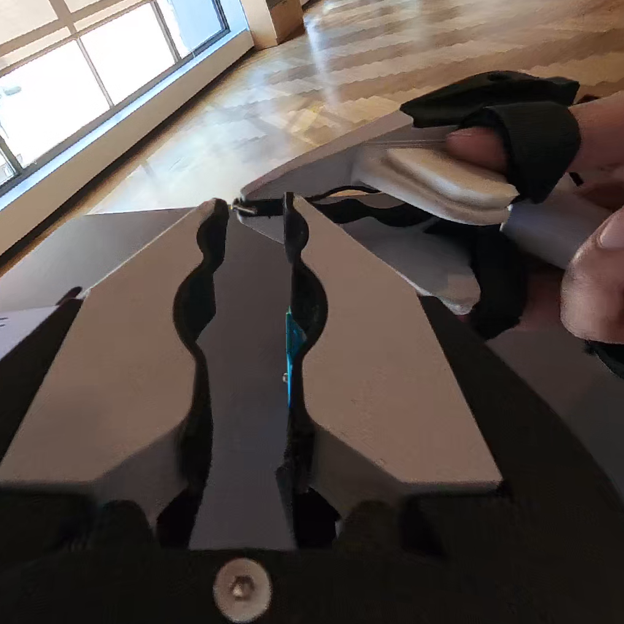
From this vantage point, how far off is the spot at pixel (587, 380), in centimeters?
29.4 centimeters
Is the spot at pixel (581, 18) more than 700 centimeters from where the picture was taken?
no
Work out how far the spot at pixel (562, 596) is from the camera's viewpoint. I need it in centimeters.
6.1 centimeters
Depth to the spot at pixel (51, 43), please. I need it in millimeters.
3643 millimeters
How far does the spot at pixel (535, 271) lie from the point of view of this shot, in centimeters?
18.4 centimeters
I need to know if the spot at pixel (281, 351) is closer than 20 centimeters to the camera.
no
